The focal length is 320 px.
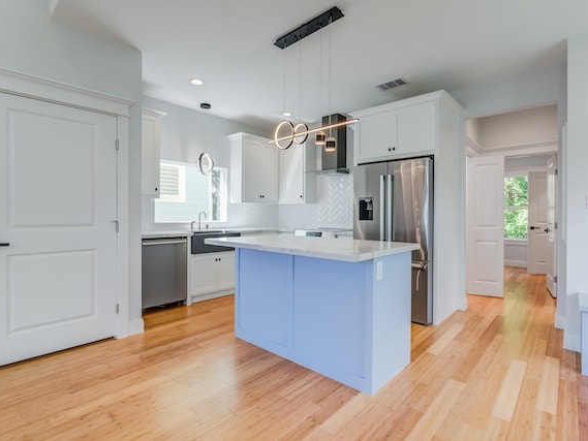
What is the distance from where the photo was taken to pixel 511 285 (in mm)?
5408

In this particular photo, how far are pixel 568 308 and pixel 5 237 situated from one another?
4559 millimetres

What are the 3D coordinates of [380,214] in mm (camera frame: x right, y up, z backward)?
(996, 72, -3736)

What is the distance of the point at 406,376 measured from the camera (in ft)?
7.69

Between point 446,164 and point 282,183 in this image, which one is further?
point 282,183

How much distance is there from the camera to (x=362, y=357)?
7.04 ft

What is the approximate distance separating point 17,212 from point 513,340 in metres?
4.36

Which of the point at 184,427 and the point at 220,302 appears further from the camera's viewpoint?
the point at 220,302

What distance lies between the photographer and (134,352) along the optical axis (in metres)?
2.68

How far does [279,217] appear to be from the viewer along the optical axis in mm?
6105

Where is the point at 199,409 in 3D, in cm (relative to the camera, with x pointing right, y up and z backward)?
(-56, -112, -191)

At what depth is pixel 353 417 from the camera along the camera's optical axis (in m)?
1.85

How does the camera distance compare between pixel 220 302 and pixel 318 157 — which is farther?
pixel 318 157

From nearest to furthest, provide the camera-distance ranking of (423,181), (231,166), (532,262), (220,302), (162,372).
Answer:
(162,372)
(423,181)
(220,302)
(231,166)
(532,262)

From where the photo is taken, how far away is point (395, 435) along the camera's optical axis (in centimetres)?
171

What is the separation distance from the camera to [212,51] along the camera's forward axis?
307 cm

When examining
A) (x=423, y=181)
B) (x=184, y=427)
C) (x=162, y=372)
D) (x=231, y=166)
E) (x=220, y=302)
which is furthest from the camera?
(x=231, y=166)

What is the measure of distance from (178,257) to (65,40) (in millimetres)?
2434

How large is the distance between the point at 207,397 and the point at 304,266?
109 centimetres

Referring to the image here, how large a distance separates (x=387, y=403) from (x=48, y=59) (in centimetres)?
354

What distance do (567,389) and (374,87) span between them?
3.33m

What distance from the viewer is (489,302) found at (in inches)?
174

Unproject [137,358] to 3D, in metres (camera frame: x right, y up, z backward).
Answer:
(-1.26, -1.11, -2.56)
